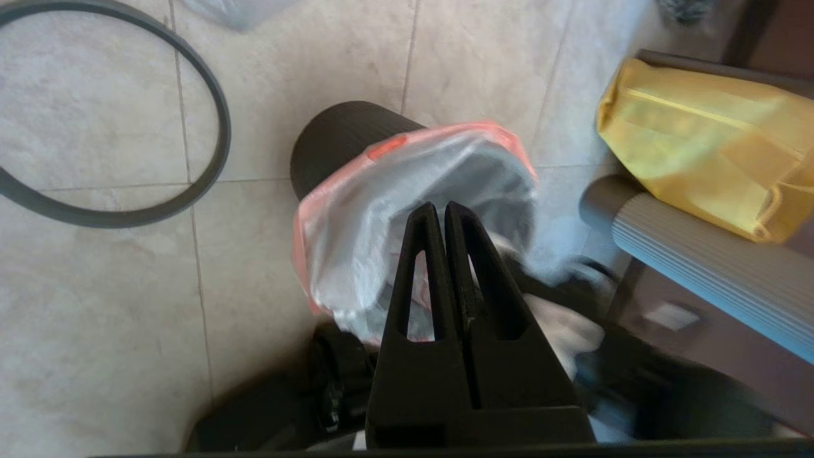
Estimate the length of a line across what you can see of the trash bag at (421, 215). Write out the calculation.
True span ≈ 26.1 cm
Edges: (303, 288), (525, 152)
Span in pixels = √((525 - 303)² + (288 - 152)²) = 260 px
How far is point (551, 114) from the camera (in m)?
0.797
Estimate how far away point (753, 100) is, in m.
0.639
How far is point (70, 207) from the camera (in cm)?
49.8
